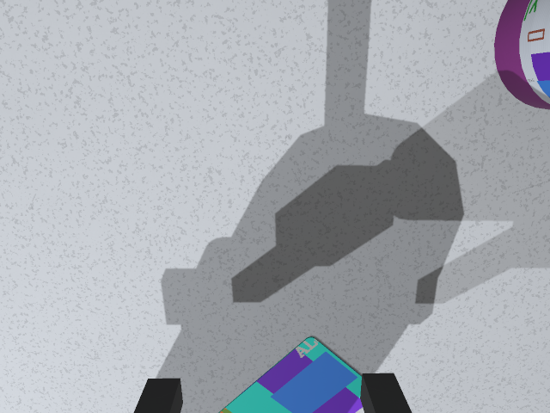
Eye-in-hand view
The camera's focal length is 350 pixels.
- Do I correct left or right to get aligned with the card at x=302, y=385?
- Easy: right.
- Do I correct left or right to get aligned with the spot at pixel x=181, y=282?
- Easy: left.
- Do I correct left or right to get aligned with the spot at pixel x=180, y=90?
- Easy: left.
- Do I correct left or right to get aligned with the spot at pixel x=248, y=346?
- Easy: left.
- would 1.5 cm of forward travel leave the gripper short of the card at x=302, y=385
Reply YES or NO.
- YES
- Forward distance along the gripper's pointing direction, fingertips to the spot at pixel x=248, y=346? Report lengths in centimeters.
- Around 3.5 cm to go.
